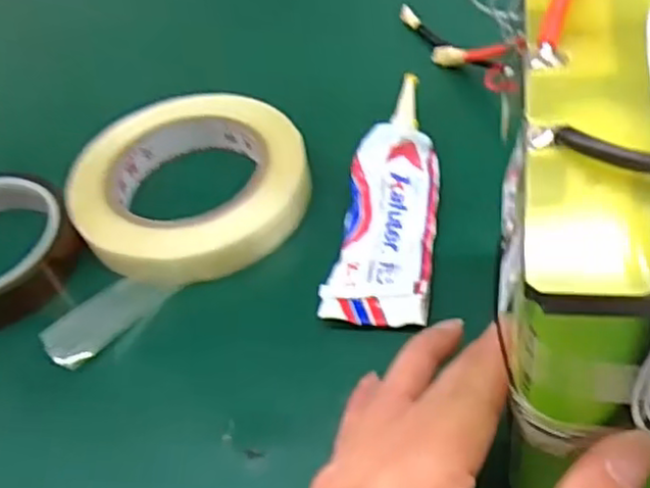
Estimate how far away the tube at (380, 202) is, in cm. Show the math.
Edge pixels: (406, 75), (383, 329)
Actual size ≈ 12.9 cm
Size in pixels = √((406 - 383)² + (329 - 75)²) = 255 px
Focal length ≈ 730 px
Depth = focal length × actual size / size in pixels = 730 × 12.9 / 255 = 36.9 cm
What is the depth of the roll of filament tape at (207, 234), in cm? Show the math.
Edge pixels: (64, 190), (312, 190)
Actual size ≈ 12.7 cm
Size in pixels = 312 - 64 = 248 px
Depth = focal length × actual size / size in pixels = 730 × 12.7 / 248 = 37.4 cm
